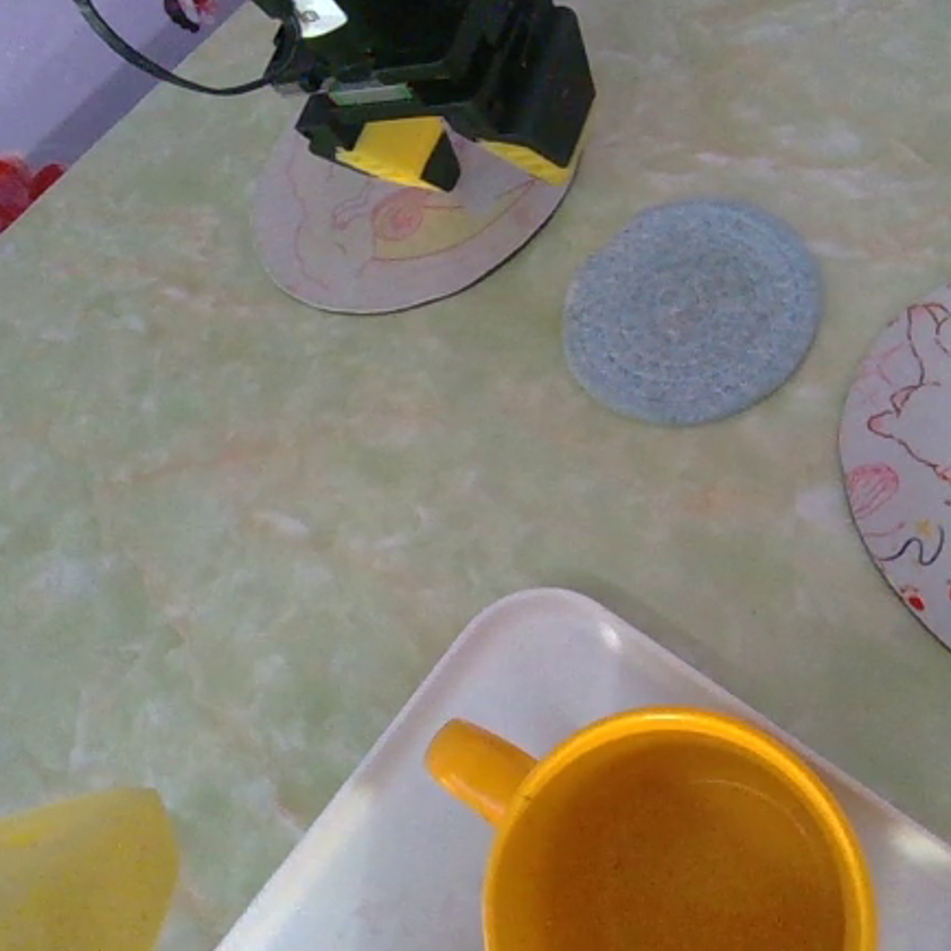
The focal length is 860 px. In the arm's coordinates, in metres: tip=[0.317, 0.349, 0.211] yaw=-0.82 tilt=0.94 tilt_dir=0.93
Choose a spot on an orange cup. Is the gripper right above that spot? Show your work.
Orange cup: at (669, 877)
Spot straight below the gripper: (742, 890)
Error right in the image ≈ -0.022 m
Error up in the image ≈ 0.004 m
Image right, in the arm's axes = (cos(yaw), sin(yaw)) = (cos(-0.82), sin(-0.82)) = (0.682, -0.731)
Image up, in the arm's axes = (-sin(yaw), cos(yaw)) = (0.731, 0.682)
Move = error right × image right + error up × image up = -0.022 × (0.682, -0.731) + 0.004 × (0.731, 0.682) = (-0.012, 0.019) m
Target = tip + move = (0.317, 0.349) + (-0.012, 0.019) = (0.305, 0.368) m
Distance to move = √((-0.012)² + 0.019²) = 0.022 m
Lined up (within 0.02 m)? 0.022 ≥ 0.02, so no
